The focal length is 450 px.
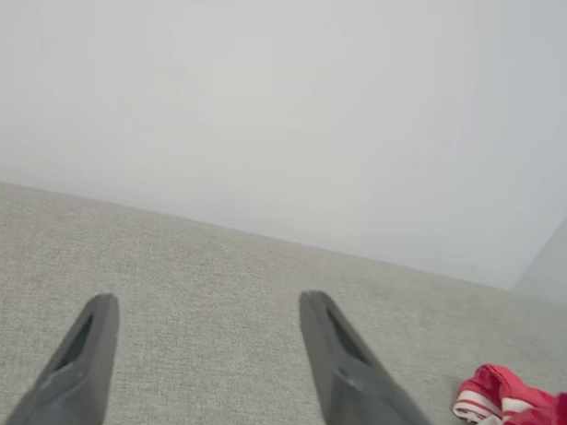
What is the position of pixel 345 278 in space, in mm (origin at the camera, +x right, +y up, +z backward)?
(59, -63, -441)

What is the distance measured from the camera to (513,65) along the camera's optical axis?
2.226 ft

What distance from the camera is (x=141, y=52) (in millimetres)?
530

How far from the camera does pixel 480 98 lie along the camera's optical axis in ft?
2.245

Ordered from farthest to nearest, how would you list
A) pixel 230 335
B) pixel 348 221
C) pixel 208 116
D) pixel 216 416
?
pixel 348 221, pixel 208 116, pixel 230 335, pixel 216 416

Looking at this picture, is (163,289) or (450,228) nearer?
(163,289)

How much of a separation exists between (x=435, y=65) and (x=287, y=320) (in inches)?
17.77

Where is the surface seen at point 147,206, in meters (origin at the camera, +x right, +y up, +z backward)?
(-0.185, 0.011, -0.609)

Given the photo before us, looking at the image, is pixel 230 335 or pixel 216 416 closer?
pixel 216 416

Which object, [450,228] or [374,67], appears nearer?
[374,67]

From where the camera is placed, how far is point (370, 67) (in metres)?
0.621

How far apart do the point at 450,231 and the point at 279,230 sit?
28.6cm

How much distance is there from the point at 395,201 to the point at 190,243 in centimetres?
40.1

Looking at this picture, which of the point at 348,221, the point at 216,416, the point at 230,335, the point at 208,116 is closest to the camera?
the point at 216,416

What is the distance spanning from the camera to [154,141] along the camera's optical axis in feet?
1.889

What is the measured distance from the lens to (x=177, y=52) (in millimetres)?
542

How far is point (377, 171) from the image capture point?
27.12 inches

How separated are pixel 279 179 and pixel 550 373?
387 millimetres

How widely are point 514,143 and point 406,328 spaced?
0.464 m

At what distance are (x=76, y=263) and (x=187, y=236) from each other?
0.410 feet

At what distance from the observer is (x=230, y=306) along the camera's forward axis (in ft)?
1.080

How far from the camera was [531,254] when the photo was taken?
846 mm

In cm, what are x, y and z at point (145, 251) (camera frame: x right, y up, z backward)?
(-11.3, -3.0, -36.3)
